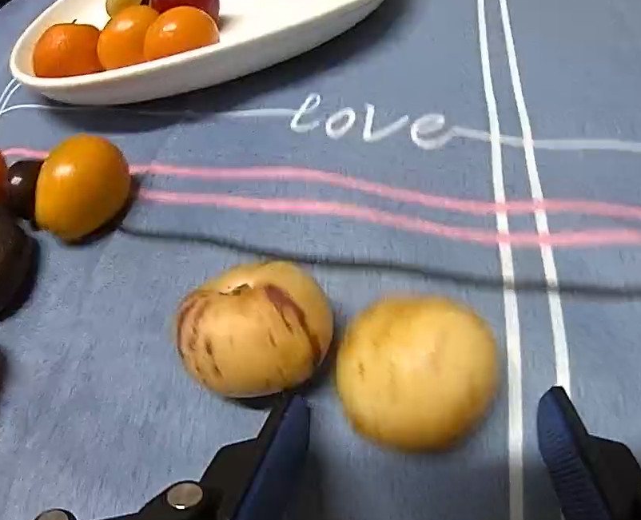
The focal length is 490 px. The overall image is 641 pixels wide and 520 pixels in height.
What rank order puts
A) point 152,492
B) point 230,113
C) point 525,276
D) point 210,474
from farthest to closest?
point 230,113, point 525,276, point 152,492, point 210,474

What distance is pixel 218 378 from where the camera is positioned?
0.368 ft

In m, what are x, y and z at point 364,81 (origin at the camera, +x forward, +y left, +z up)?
(0.213, -0.018, 0.081)

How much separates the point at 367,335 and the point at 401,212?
0.067 m

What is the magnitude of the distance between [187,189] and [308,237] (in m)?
0.058

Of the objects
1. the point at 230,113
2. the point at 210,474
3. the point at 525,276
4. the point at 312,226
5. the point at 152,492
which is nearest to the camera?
the point at 210,474

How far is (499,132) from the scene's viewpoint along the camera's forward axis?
18.2cm

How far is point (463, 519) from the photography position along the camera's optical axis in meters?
0.103

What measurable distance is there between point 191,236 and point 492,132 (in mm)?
122

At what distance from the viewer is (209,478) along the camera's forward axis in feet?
0.276

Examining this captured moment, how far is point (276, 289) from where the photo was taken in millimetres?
122

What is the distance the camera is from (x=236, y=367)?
0.110 meters

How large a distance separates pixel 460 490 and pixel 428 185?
10.4cm

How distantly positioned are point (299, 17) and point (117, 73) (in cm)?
8.2

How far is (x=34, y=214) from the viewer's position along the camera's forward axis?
182 millimetres

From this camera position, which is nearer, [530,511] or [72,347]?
[530,511]

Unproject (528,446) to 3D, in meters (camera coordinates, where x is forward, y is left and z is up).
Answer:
(0.110, -0.051, -0.048)

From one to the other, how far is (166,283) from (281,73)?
121mm

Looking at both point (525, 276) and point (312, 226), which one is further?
point (312, 226)

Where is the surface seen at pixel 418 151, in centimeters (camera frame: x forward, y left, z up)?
(18.1, -3.6, 4.1)

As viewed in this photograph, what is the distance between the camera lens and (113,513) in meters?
0.115

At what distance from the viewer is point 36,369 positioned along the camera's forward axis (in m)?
0.147
